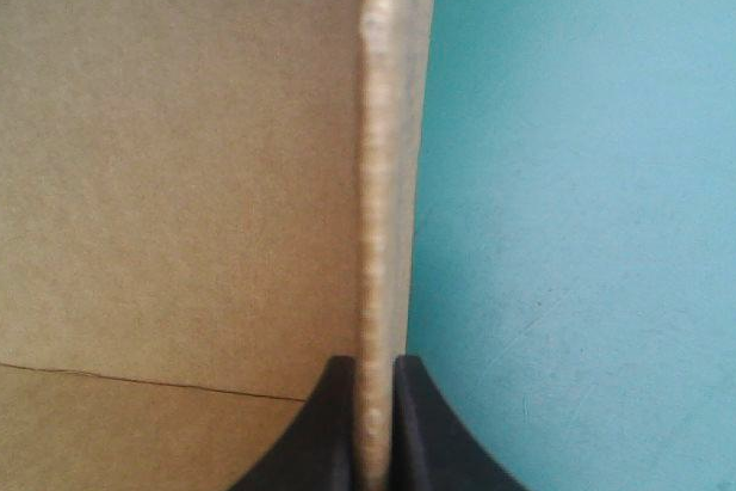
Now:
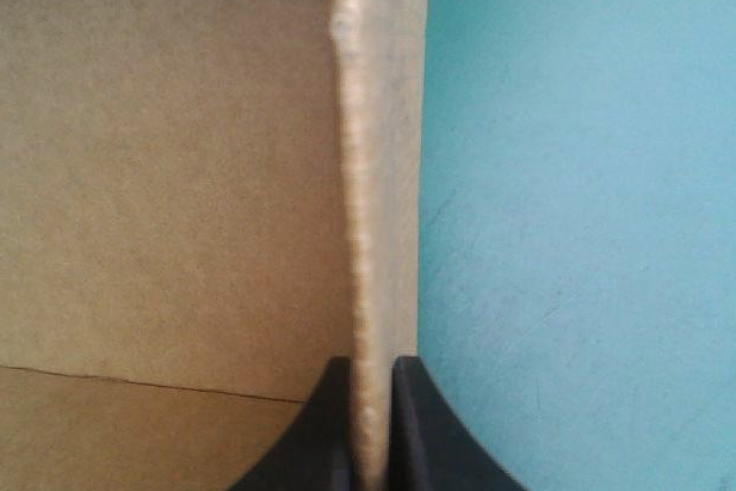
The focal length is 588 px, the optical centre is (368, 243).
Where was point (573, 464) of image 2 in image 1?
[563, 475]
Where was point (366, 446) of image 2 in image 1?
moved
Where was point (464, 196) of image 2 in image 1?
[443, 215]
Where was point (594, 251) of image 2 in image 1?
[573, 261]
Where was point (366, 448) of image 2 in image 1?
moved
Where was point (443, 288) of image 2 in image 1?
[426, 305]
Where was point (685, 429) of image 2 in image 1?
[676, 435]
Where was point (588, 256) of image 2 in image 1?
[567, 266]
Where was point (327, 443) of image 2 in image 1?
on the gripper
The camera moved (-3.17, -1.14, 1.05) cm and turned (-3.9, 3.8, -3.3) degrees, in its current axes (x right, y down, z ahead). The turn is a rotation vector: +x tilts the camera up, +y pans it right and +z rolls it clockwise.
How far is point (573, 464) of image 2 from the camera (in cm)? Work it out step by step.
Match in image 1: (563, 475)
Lens distortion: small
Without the rotation = (563, 475) rotated by (3.9, -3.8, 3.3) degrees = (505, 435)
Parallax in x = 505 - 573 = -68 px
Pixels from centre = 505 - 368 = 137 px
Depth = (focal length * move right - pixels from centre * move ahead) / parallax = (588 * (-3.17) - 137 * 1.05) / (-68) = (-1863.96 - 143.85) / (-68) = -2007.81 / (-68) = 29.5 cm
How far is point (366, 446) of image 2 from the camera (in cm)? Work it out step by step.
Match in image 1: it moved, so can't triangulate
Depth by eye ≈ 9.5 cm
